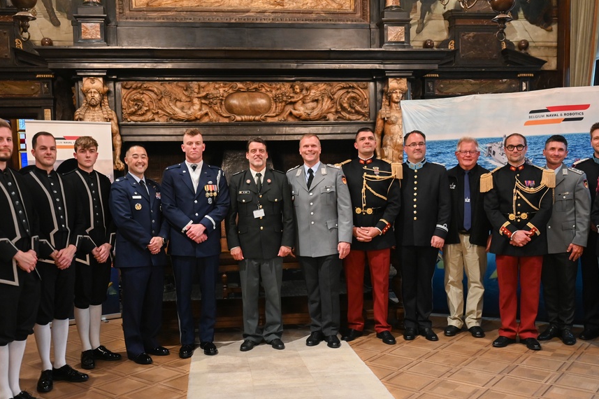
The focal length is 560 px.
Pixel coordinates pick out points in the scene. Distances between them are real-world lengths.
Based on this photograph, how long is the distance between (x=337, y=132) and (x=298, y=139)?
18.8 inches

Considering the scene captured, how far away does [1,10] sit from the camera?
6651 millimetres

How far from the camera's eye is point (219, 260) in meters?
4.71

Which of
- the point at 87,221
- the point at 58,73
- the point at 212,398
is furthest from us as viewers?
the point at 58,73

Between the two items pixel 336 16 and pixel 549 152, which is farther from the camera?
pixel 336 16

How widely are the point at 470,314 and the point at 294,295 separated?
1.50 metres

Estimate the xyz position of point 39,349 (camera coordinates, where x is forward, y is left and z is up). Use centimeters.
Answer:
(351, 162, -93)

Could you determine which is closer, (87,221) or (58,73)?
(87,221)

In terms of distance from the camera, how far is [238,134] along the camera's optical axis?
21.4 feet

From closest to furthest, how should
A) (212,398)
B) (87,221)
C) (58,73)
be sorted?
(212,398)
(87,221)
(58,73)

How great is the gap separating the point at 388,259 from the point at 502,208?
0.95 meters

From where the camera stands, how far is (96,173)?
13.4 ft

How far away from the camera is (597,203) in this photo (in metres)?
4.06

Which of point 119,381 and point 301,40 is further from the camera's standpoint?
point 301,40

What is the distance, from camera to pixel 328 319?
4.25 meters

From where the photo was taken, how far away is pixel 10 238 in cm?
303

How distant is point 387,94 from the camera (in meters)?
6.60

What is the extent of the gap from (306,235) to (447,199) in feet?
3.78

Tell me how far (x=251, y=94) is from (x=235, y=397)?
4065 millimetres

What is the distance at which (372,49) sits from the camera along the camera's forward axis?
646cm

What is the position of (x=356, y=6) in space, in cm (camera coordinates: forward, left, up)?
(680, -70, 235)

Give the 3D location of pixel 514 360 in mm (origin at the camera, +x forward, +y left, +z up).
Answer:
(3828, -1480, -1110)

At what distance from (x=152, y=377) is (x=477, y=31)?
19.0ft
